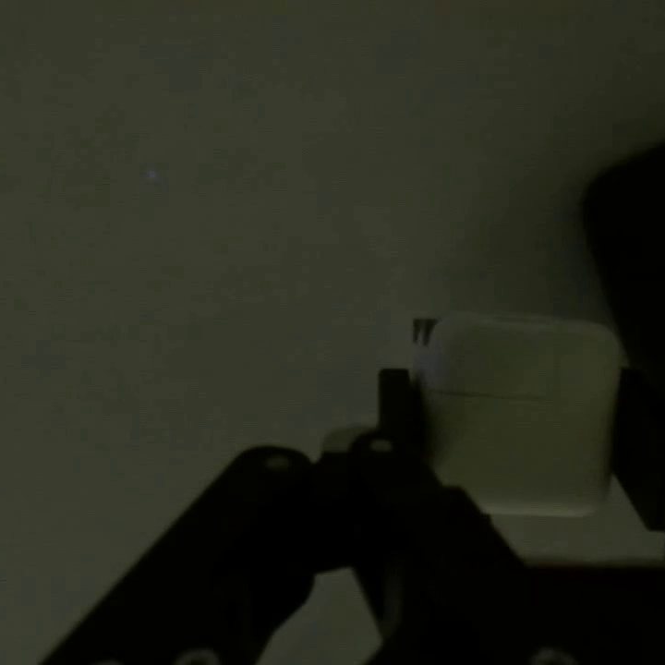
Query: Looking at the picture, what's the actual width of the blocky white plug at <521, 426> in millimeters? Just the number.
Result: 42
